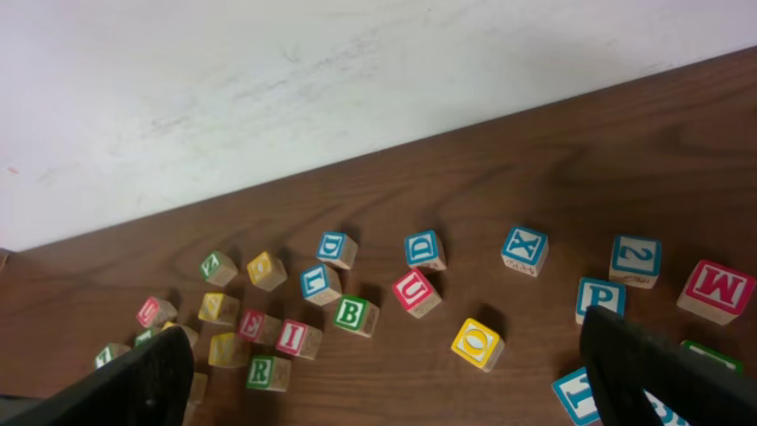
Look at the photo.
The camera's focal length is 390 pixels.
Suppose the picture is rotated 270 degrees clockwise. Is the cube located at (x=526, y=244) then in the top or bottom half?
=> top
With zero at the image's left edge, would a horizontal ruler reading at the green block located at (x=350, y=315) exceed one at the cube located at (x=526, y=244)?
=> no
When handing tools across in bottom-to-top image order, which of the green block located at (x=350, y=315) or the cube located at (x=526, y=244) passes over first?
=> the green block
